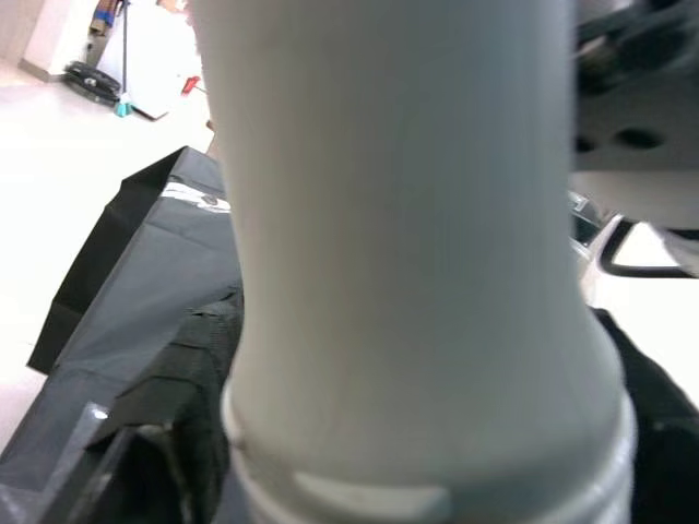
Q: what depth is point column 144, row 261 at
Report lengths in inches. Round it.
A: 14 inches.
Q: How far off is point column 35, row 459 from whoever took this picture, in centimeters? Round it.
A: 20 centimeters.
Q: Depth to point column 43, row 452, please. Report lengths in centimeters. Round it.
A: 20 centimeters.
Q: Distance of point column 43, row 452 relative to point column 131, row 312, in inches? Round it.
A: 4 inches.
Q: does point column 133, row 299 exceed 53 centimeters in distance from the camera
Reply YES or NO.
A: NO.
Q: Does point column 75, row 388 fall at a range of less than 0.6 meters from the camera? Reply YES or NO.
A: YES.
